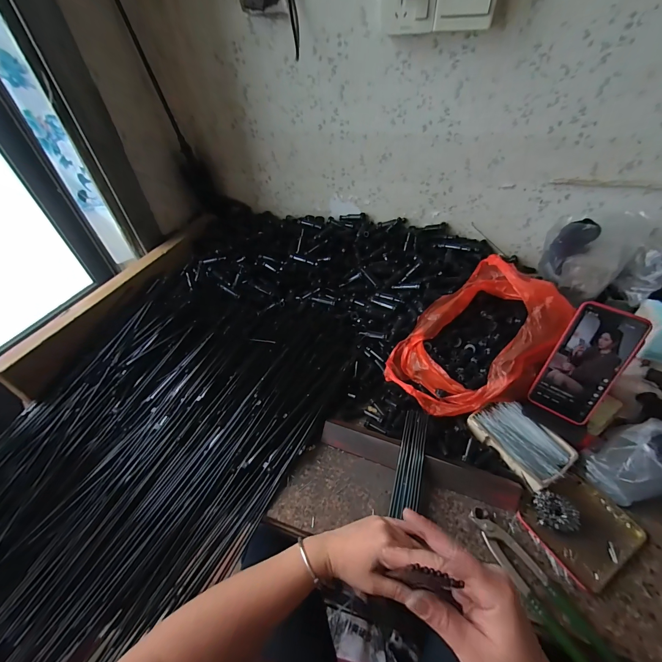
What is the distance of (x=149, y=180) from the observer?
0.734m

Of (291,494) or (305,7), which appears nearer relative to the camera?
(291,494)

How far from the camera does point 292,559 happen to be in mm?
350

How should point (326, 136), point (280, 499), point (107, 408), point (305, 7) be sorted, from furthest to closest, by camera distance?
point (326, 136), point (305, 7), point (107, 408), point (280, 499)

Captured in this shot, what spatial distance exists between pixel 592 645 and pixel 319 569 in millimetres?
296

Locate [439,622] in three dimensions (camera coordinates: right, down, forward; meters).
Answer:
(0.074, 0.200, 0.214)

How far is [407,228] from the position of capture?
2.431ft

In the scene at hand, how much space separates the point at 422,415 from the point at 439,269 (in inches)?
12.12

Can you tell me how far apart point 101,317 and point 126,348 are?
8.5cm

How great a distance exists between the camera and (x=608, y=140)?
1.809 feet

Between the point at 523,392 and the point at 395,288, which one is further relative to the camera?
the point at 395,288

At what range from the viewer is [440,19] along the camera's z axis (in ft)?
1.606

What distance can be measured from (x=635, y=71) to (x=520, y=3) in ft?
0.686

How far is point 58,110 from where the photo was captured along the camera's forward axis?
1.846 ft

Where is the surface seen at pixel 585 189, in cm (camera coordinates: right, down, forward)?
(49.7, -27.7, 61.0)

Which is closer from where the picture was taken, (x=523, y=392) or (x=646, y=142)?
(x=523, y=392)

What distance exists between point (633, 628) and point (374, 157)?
82.6 centimetres

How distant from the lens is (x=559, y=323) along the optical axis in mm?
478

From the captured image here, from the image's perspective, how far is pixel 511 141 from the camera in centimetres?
59.6

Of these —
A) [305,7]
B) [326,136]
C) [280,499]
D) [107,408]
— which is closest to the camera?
[280,499]

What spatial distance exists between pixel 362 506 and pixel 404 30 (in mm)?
747

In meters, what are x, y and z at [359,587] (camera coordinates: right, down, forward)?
(0.031, 0.278, 0.338)

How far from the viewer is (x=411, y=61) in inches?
22.15
